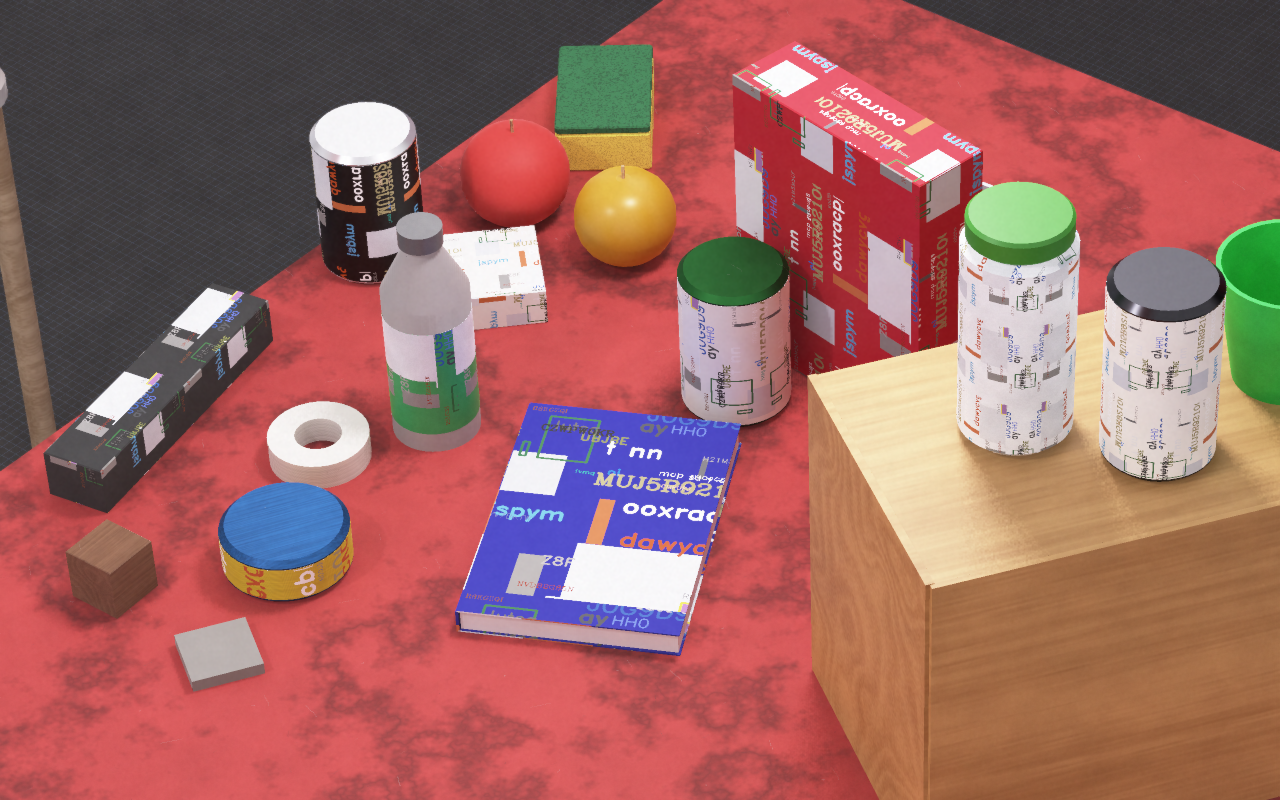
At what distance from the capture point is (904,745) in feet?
7.559

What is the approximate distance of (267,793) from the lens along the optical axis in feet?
7.914

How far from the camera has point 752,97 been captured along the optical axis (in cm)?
260.3

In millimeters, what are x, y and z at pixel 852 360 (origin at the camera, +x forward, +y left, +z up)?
(2651, -141, 26)

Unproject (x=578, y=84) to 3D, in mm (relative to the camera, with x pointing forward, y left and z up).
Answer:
(2918, 45, 231)

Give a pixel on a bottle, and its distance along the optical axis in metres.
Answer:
[429, 340], 2.599 metres

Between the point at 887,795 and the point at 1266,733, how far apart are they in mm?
226

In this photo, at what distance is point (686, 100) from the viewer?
9.731 ft

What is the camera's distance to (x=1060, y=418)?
2.257 metres

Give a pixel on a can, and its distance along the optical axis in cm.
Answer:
(734, 330), 260.9 cm

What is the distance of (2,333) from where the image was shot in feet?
14.208

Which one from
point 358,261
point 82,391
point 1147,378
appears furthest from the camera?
point 82,391

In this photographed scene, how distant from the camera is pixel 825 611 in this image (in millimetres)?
2415

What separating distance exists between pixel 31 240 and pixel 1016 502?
2407 millimetres

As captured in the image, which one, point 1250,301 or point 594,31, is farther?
point 594,31

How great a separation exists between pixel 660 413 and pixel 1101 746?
19.41 inches

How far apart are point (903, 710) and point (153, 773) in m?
0.472

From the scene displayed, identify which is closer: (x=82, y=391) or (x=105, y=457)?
(x=105, y=457)

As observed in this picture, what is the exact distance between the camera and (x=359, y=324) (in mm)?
2769
